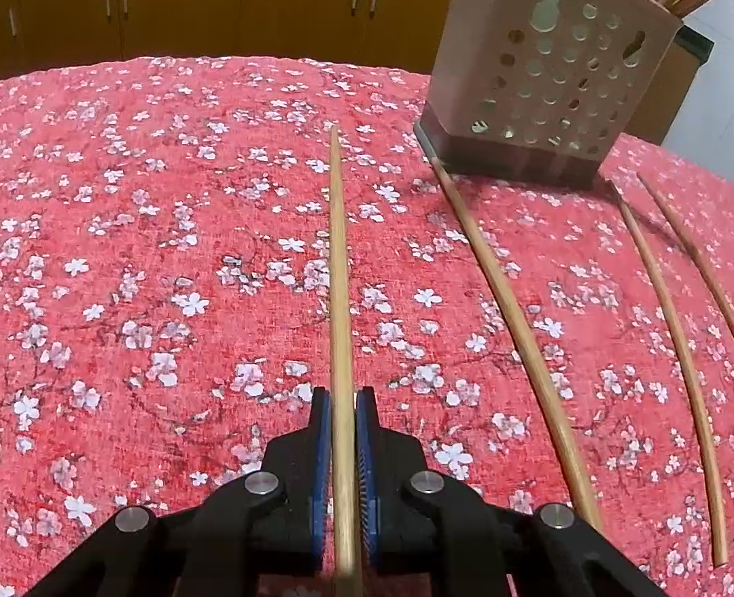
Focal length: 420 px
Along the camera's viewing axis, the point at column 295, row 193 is 19.6 cm out.
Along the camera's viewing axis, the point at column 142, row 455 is 10.7 cm out.
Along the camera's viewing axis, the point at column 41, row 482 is 9.1 cm out.
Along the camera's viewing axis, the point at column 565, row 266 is 20.1 cm out.
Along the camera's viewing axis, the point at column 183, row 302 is 14.5 cm out.
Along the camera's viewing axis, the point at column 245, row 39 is 108.4 cm out.
